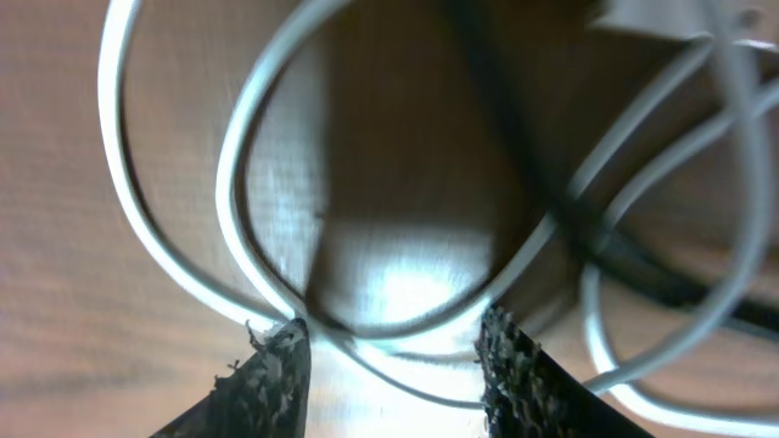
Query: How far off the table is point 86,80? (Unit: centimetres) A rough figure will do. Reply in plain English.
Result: Its height is 0 centimeters.
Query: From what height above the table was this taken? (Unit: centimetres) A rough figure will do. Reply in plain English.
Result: The camera is at 8 centimeters.
